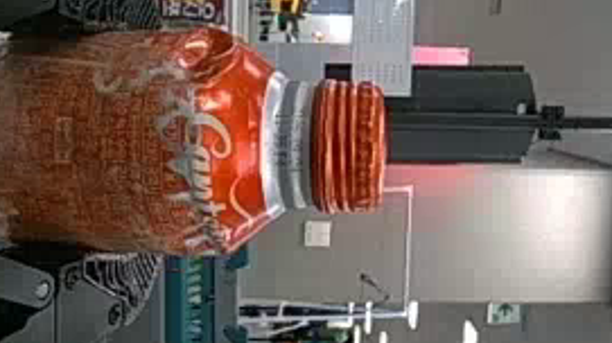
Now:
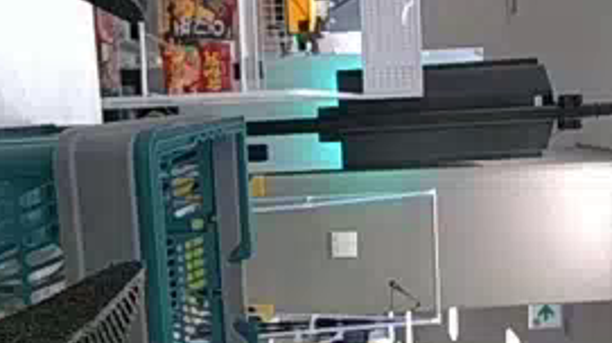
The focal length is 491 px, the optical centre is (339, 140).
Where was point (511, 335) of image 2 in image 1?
[469, 327]
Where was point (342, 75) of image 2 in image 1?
[330, 68]
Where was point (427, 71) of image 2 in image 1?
[417, 71]
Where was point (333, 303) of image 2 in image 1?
[301, 291]
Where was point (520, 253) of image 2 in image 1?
[488, 253]
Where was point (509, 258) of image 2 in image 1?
[477, 257]
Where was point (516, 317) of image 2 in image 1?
[475, 311]
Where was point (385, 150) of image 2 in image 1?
hidden
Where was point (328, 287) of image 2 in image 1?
[298, 276]
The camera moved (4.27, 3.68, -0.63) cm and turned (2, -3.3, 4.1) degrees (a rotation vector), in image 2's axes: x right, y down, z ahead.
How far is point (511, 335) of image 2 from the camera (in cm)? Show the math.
Match in image 1: (469, 327)
Lens distortion: small
Without the rotation = (469, 327) rotated by (-2, 3.3, -4.1) degrees = (516, 339)
Shift in x = 516 - 511 = 5 px, too small to triangulate
Estimated depth ≈ 448.2 cm
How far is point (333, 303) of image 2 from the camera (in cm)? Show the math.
Match in image 1: (301, 291)
Lens distortion: small
Without the rotation = (301, 291) rotated by (-2, 3.3, -4.1) degrees = (341, 311)
Shift in x = 341 - 333 = 8 px, too small to triangulate
Estimated depth ≈ 239.3 cm
